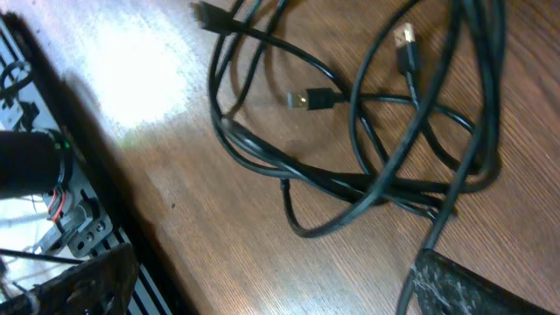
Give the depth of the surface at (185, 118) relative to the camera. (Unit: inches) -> 10.6 in
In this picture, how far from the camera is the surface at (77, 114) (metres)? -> 0.320 m
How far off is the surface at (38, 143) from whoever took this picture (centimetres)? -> 26.0 cm
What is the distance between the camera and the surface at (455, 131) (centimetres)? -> 19.4 cm
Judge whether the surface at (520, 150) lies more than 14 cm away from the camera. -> Yes
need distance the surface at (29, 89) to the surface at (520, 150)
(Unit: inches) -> 17.4 in
